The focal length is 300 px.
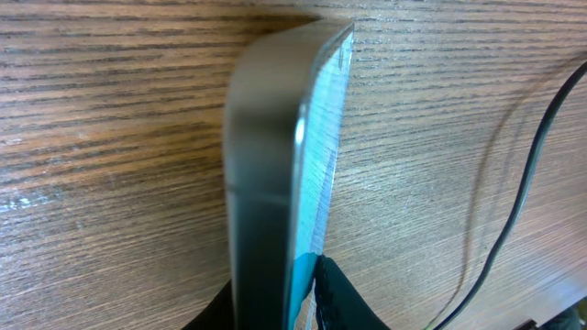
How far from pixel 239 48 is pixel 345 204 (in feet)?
0.25

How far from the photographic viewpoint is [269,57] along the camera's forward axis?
7.7 cm

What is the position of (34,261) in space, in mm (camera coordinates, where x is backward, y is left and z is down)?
(-81, 72, 27)

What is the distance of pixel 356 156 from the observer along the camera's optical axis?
0.378ft

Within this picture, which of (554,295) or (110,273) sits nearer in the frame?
(110,273)

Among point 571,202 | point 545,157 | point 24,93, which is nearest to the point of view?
point 24,93

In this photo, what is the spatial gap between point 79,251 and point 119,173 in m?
0.03

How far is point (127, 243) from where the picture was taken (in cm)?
9.0

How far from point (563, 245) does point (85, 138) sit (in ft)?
1.35

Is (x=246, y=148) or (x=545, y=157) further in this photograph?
(x=545, y=157)

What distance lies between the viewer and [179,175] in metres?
0.09

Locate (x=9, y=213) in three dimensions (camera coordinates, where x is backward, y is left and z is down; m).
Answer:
(-0.073, 0.071, 0.012)

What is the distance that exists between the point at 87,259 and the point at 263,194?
0.06m

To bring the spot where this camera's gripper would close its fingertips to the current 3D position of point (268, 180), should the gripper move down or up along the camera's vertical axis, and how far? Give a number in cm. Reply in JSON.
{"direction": "up", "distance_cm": 3.0}

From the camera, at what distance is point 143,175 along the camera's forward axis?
0.271ft

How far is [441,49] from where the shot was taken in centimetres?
10.8

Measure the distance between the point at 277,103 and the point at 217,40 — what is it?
0.86 inches

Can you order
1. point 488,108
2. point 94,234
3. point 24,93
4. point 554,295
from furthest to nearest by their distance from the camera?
point 554,295 → point 488,108 → point 94,234 → point 24,93

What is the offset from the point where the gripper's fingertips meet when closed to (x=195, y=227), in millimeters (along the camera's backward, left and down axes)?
(-3, 32, -13)

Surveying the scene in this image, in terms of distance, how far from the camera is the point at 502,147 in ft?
0.52

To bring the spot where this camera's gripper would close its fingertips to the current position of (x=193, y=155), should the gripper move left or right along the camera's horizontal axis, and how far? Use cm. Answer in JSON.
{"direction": "left", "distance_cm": 2.8}

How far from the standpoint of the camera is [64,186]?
76 mm

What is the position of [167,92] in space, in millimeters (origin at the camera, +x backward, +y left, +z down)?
(-75, 32, -19)

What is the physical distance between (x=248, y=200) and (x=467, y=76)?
10.3cm

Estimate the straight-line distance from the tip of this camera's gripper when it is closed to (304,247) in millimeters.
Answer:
8

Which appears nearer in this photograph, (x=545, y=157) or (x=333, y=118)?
(x=333, y=118)

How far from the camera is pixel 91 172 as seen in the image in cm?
7.7
